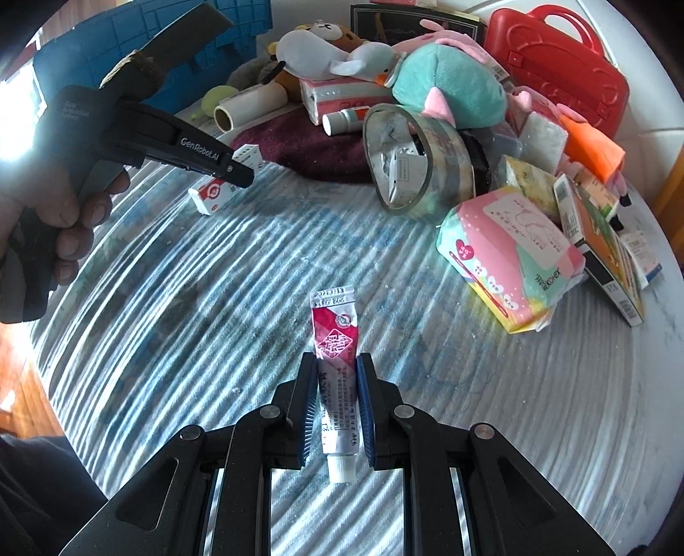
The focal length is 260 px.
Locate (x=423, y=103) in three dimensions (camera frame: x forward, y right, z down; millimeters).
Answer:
(173, 74, -160)

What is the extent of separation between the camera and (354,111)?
221 mm

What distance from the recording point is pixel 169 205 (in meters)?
0.211

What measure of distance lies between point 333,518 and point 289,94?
0.450 meters

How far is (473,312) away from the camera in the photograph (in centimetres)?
15.0

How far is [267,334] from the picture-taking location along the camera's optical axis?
0.148 m

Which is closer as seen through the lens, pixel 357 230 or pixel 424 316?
pixel 424 316

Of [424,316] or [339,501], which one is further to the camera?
[424,316]

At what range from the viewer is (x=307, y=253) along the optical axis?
175 mm

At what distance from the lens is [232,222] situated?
19.4 centimetres

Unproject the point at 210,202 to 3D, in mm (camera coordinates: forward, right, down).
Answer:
(191, -105, -75)

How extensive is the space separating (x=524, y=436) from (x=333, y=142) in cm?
28.0

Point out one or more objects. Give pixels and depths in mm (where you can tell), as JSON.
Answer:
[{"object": "box", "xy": [212, 193], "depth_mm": 188}, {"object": "red case", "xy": [556, 64]}, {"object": "wide tape ring", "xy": [411, 158]}]

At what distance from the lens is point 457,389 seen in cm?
12.8

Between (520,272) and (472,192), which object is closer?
(520,272)

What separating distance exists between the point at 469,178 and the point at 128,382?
265 mm

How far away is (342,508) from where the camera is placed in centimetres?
9.9

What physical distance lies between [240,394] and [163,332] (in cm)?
7.2
